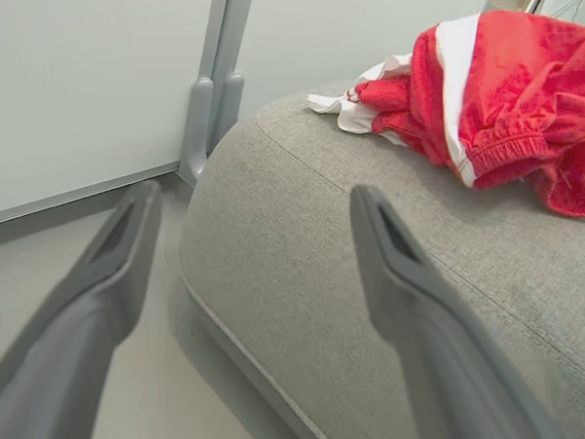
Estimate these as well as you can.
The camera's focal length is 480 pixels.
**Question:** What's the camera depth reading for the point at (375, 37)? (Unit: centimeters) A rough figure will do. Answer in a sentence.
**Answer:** That's 105 cm.

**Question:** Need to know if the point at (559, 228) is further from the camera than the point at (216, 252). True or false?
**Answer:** False.

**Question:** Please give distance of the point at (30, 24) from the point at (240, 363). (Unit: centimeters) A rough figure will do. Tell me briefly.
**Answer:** About 45 cm, straight-line.

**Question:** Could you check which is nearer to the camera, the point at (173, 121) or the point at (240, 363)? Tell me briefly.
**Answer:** Looks like the point at (240, 363).

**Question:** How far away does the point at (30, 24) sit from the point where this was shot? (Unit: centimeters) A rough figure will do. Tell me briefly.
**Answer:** 48 cm, roughly.

